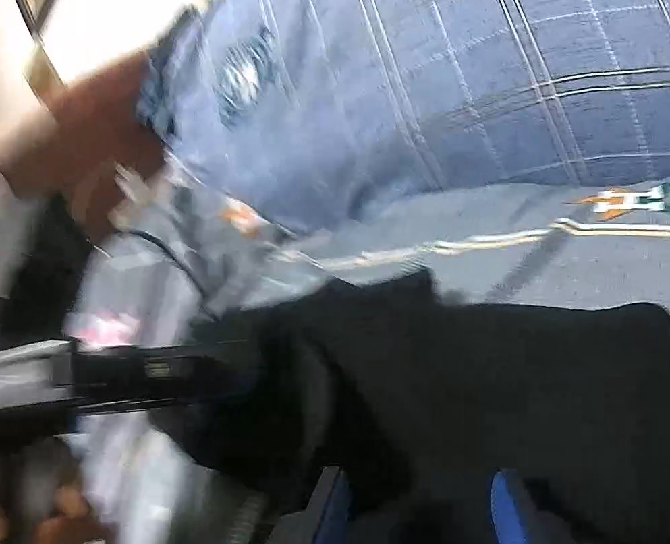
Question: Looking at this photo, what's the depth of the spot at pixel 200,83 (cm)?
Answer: 66.3 cm

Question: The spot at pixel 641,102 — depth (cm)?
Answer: 29.8 cm

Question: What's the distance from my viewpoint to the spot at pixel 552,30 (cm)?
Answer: 33.0 cm

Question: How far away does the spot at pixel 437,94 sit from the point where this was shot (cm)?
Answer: 43.1 cm

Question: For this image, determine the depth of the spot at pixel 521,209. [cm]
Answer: 33.9 cm

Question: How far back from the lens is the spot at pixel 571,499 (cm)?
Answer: 10.9 cm

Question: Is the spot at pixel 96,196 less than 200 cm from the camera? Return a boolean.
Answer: true

